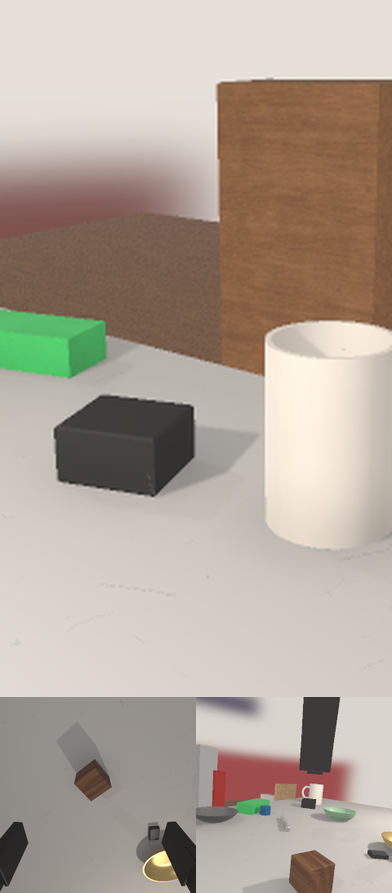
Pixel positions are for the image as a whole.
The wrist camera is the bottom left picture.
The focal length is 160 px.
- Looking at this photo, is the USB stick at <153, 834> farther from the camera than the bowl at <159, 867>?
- no
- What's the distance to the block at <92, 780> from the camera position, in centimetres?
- around 20.5 centimetres
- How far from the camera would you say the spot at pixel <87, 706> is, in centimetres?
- around 19.4 centimetres
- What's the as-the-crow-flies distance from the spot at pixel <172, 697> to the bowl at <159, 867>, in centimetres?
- around 30.8 centimetres
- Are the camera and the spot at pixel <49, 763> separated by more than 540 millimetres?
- no
